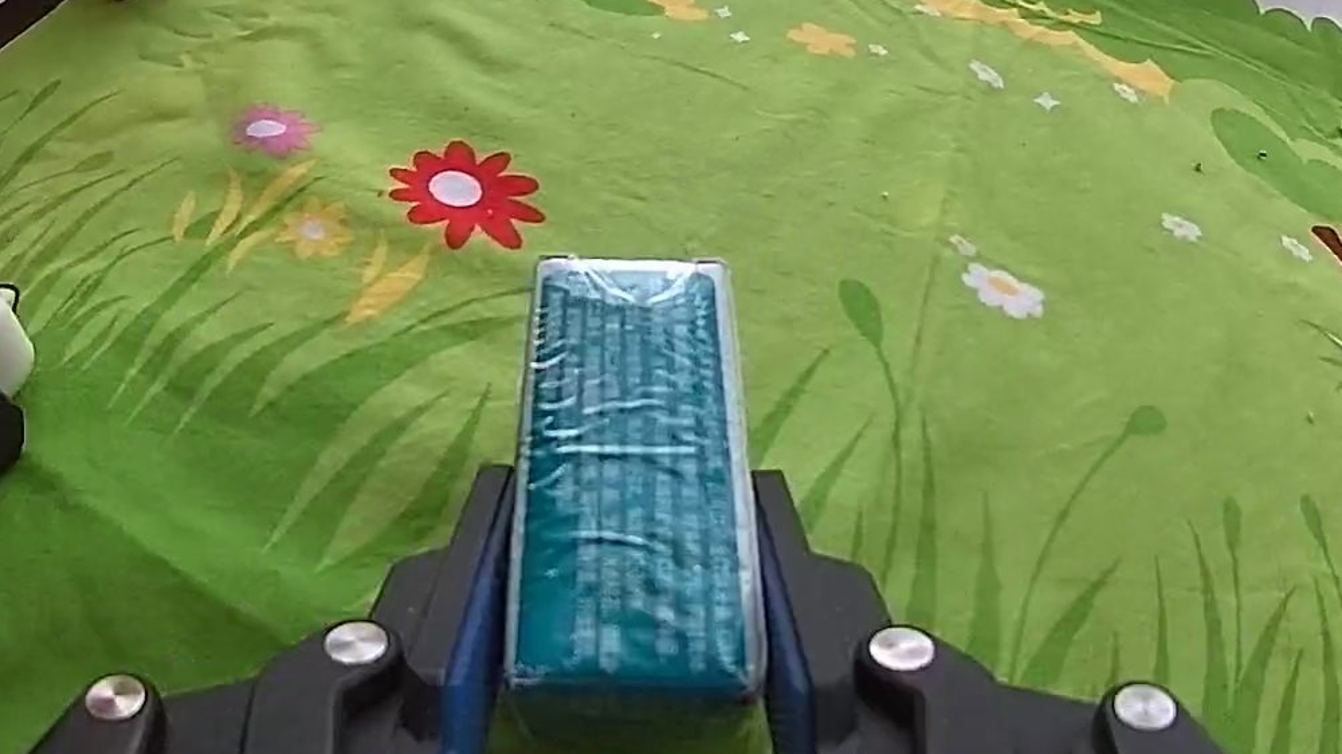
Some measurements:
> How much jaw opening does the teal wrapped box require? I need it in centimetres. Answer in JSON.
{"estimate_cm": 3.0}
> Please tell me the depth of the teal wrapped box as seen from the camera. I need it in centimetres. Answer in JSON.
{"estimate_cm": 10.3}
